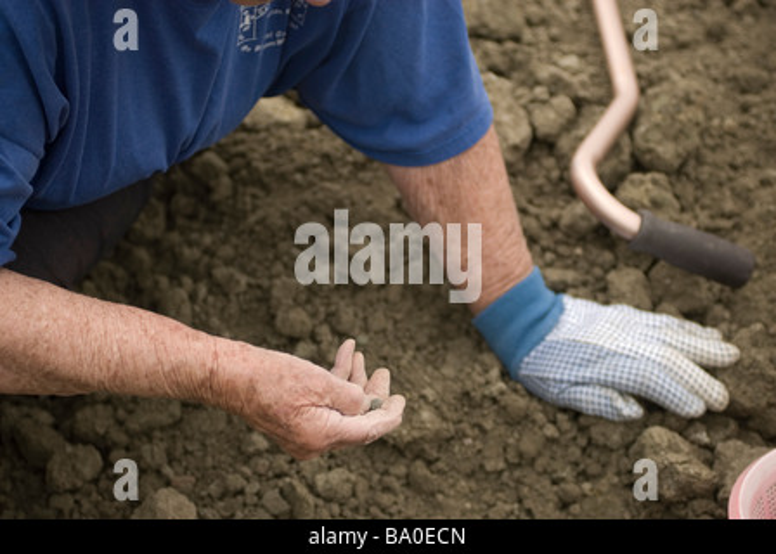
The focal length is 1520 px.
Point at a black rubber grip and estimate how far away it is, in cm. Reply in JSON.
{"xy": [693, 250], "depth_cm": 132.7}
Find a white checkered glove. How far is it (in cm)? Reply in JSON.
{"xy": [603, 354], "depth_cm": 129.7}
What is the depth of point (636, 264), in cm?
139.2
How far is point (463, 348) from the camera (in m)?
1.340
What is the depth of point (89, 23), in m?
1.014
